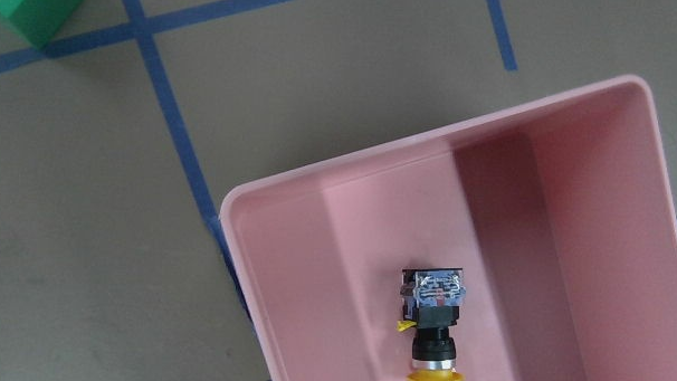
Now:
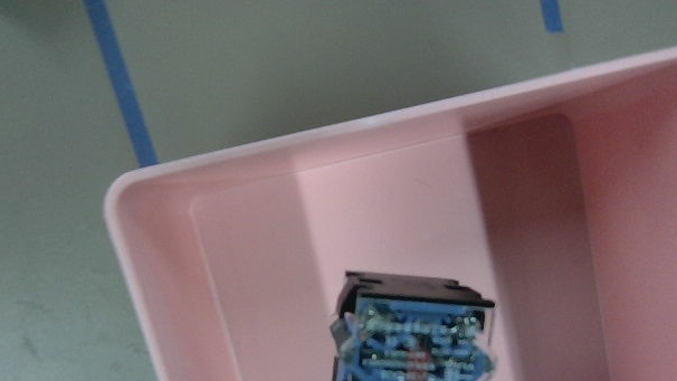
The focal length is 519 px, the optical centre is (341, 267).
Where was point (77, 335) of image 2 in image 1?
[140, 344]
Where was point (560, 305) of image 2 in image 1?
[535, 285]
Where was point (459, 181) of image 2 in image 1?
[450, 190]
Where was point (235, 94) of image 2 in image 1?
[268, 128]
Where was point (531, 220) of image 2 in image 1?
[507, 218]
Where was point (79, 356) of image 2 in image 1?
[142, 363]
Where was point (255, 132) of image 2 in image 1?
[287, 158]
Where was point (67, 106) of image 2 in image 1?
[126, 144]
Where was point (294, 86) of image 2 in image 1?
[316, 120]
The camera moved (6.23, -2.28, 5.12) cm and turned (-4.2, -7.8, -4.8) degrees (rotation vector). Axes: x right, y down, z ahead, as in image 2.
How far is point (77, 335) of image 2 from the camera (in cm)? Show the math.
Match in image 1: (140, 344)
Lens distortion: small
With the camera's turn undone = (140, 344) rotated by (4.2, 7.8, 4.8) degrees = (215, 290)
Disparity in x = 215 − 77 = 138 px
Pixels from centre = 215 − 341 = -126 px
Depth = (focal length × move right − pixels from centre × move ahead) ÷ disparity = (519 × 6.23 − (-126) × 5.12) ÷ 138 = (3233.37 − (-645.12)) ÷ 138 = 3878.49 ÷ 138 = 28.1 cm
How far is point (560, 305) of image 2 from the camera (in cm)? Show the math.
Match in image 1: (535, 285)
Lens distortion: small
With the camera's turn undone = (535, 285) rotated by (4.2, 7.8, 4.8) degrees = (619, 267)
Disparity in x = 619 − 560 = 59 px
Pixels from centre = 619 − 341 = 278 px
Depth = (focal length × move right − pixels from centre × move ahead) ÷ disparity = (519 × 6.23 − 278 × 5.12) ÷ 59 = (3233.37 − 1423.36) ÷ 59 = 1810.01 ÷ 59 = 30.7 cm
